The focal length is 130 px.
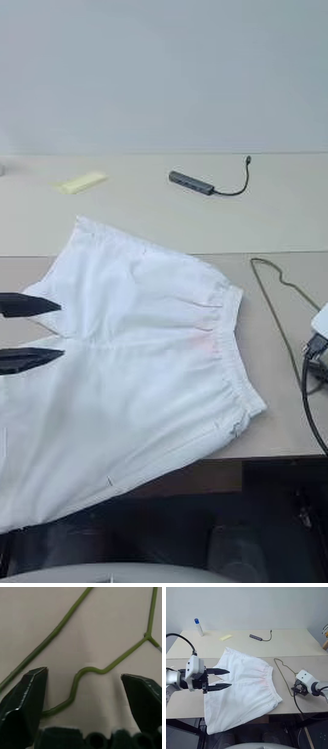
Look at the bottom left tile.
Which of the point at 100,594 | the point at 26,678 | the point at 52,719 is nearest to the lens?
the point at 26,678

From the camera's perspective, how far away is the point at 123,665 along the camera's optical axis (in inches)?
5.54

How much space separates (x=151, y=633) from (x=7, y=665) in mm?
167

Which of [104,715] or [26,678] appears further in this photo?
[104,715]

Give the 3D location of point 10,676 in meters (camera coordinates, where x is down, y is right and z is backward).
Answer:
(0.006, -0.054, -0.100)

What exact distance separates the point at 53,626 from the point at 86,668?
4.8 cm

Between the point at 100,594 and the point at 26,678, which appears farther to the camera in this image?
the point at 100,594

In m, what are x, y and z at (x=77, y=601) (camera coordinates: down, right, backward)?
(-0.067, -0.004, -0.133)

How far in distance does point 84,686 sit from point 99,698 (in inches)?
0.70

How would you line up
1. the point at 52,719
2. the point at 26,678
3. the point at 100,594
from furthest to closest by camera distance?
the point at 100,594
the point at 52,719
the point at 26,678

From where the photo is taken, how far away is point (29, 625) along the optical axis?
0.112m

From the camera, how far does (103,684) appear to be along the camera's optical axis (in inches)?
4.98

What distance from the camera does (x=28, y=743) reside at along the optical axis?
0.062 meters

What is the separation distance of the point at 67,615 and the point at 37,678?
7.6cm

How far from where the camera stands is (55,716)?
0.104m

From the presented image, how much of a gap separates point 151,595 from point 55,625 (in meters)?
0.147

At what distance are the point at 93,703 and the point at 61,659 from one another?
0.049 metres

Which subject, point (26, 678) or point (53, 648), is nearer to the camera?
point (26, 678)

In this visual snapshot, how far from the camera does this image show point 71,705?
0.111m

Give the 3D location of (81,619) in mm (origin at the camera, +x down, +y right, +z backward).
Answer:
(-48, 0, -133)

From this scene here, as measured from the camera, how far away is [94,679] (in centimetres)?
12.4

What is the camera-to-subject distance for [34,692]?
0.221 ft

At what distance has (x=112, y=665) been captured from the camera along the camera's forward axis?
13.4cm
